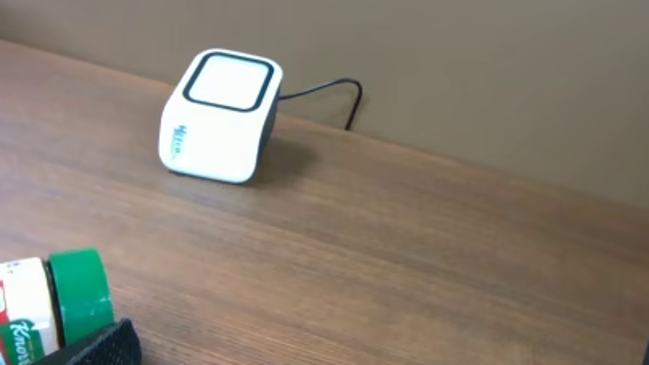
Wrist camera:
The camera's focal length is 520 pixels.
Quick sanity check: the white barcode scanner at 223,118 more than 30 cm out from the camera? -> yes
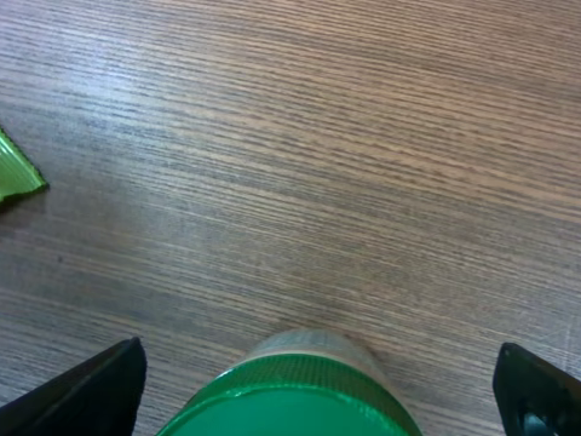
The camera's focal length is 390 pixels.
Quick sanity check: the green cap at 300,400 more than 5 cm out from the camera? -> yes
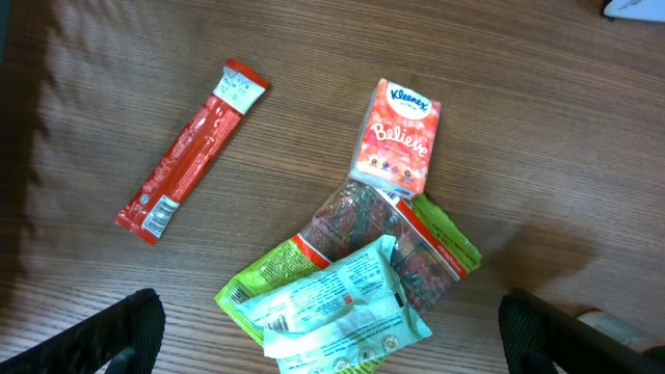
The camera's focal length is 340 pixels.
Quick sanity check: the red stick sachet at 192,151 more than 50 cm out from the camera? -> no
